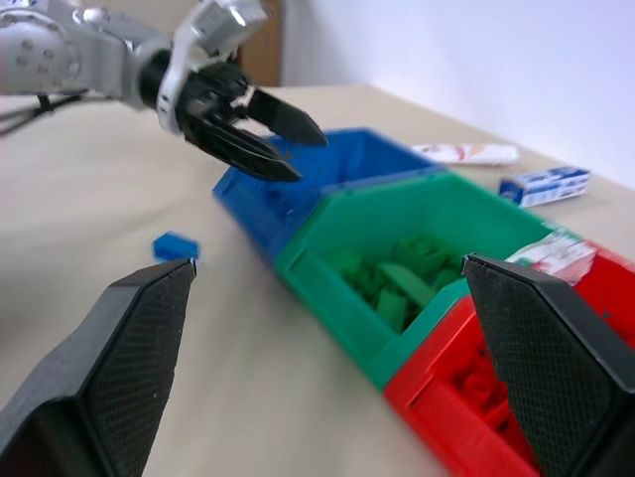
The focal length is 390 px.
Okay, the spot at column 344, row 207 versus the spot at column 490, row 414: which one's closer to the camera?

The spot at column 490, row 414

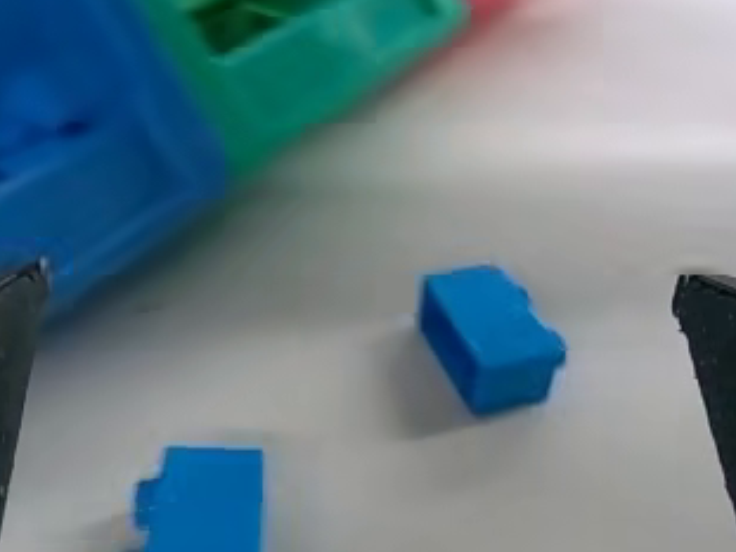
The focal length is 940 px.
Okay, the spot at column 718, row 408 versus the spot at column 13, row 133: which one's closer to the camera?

The spot at column 718, row 408

